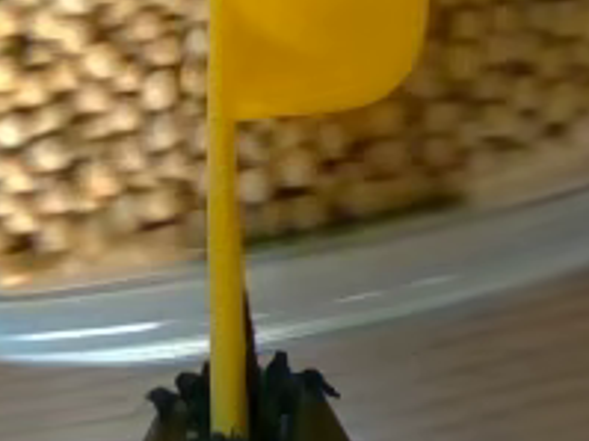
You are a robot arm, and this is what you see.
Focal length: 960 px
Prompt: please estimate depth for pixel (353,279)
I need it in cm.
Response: About 14.5 centimeters.

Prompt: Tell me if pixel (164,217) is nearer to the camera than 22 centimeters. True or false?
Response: true

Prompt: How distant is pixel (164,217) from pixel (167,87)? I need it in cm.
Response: That's roughly 2.2 centimeters.

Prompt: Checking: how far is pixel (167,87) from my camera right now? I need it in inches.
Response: Estimated at 6.4 inches.

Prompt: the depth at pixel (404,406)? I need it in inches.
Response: Depth: 8.4 inches.

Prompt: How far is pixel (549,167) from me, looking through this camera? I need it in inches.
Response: Close to 6.6 inches.

